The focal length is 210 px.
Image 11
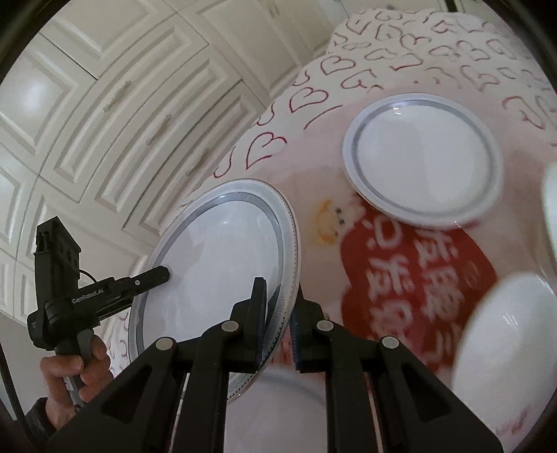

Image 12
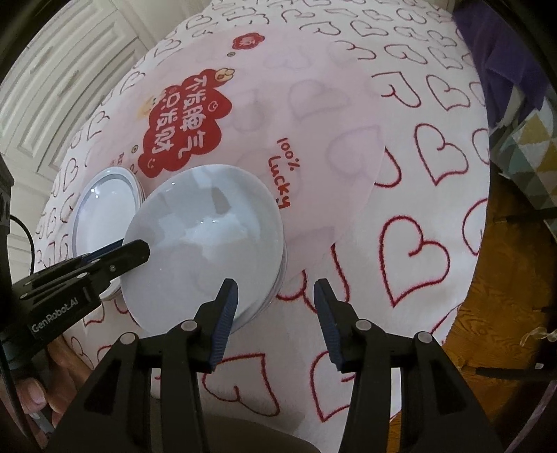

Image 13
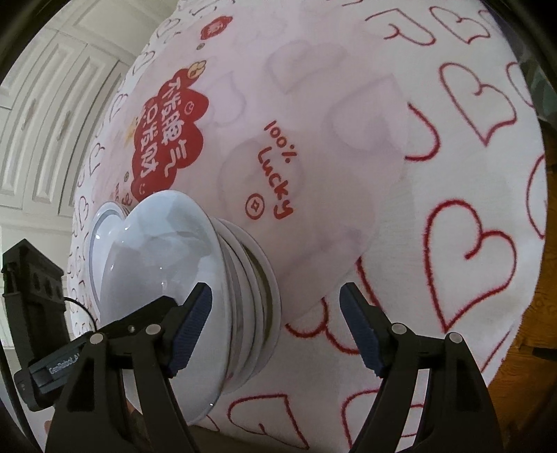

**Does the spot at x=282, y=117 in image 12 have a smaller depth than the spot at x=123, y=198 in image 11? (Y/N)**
Y

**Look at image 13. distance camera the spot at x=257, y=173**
7.3 inches

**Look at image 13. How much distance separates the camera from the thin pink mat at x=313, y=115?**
6.5 inches

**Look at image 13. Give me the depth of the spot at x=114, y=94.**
16.4 inches

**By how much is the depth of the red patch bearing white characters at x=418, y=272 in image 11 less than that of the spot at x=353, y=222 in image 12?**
1.8 inches

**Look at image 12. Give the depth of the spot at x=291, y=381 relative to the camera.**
7.0 inches

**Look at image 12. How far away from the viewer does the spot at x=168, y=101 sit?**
12.3 inches

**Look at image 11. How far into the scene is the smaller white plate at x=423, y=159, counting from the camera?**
7.8 inches

